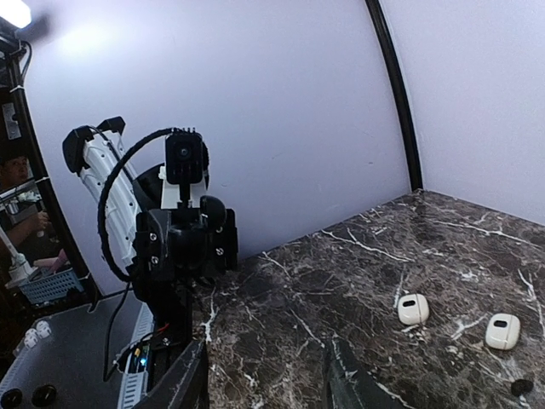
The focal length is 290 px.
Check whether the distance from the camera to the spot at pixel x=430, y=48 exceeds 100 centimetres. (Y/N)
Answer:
N
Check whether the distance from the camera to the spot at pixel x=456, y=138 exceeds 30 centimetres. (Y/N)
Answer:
Y
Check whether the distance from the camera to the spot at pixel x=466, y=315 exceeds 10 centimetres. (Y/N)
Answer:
Y
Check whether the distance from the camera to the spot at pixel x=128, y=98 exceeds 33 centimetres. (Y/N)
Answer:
Y
